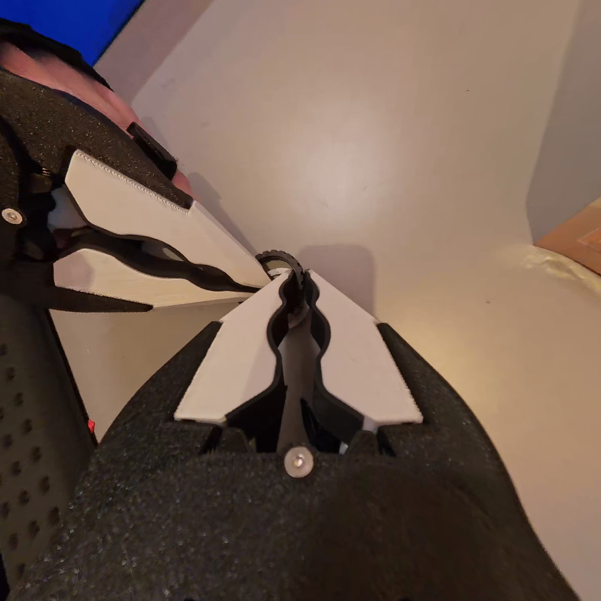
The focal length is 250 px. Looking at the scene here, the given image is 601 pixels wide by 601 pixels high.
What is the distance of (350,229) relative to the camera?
0.152m

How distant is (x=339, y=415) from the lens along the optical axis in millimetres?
70

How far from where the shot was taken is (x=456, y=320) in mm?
133

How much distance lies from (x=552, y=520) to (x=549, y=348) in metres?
0.079

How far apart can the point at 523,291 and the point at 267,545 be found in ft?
0.496

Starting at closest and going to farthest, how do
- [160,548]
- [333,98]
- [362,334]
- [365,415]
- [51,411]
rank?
[160,548] < [365,415] < [362,334] < [333,98] < [51,411]

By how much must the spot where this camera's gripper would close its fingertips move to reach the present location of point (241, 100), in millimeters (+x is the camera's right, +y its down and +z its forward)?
(-42, -127, 26)

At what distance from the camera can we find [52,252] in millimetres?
112

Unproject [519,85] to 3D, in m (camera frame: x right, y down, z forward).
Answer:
(0.115, -0.113, 0.132)

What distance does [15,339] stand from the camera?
7.76 inches

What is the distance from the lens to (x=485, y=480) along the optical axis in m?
0.052

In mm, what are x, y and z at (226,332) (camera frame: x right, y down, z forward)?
(-27, 11, 90)

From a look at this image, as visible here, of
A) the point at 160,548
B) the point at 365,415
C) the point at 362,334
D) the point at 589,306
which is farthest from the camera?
the point at 589,306

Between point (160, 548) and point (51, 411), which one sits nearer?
point (160, 548)

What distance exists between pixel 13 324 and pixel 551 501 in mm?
362

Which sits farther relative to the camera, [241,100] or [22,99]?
[241,100]

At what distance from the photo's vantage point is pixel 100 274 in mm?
117

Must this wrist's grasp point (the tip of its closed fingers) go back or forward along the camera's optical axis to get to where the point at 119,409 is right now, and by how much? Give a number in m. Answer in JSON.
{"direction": "forward", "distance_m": 0.036}

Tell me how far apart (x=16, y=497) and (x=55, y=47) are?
28.2 centimetres

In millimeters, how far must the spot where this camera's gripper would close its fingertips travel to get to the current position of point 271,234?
37

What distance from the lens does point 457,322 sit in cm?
13.3

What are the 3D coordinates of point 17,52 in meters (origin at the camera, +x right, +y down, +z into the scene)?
(-0.115, -0.101, 0.102)

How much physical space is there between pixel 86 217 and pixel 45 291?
0.145 ft

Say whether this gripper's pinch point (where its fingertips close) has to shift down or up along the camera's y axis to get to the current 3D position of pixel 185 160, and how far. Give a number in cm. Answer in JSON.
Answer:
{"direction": "up", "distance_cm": 9.0}

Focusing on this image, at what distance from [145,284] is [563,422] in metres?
0.210

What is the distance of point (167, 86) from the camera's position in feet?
0.649

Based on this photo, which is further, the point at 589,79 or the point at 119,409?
the point at 119,409
